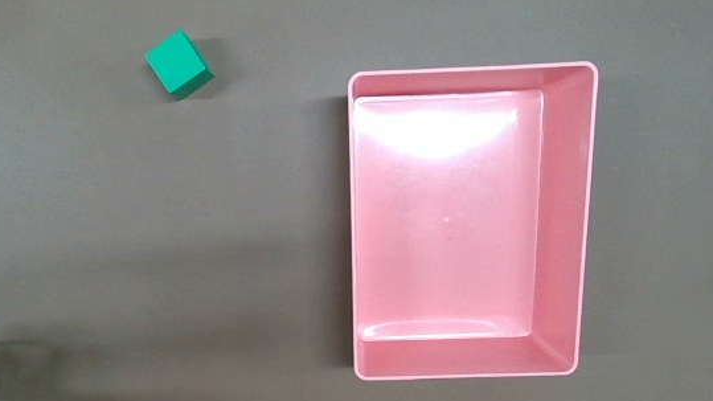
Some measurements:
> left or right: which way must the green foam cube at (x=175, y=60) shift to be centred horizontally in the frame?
right
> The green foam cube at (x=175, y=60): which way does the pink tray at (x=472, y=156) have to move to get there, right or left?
left
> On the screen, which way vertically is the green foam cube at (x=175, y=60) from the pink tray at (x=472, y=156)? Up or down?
up
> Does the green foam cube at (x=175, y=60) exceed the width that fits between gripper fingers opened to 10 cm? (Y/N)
N
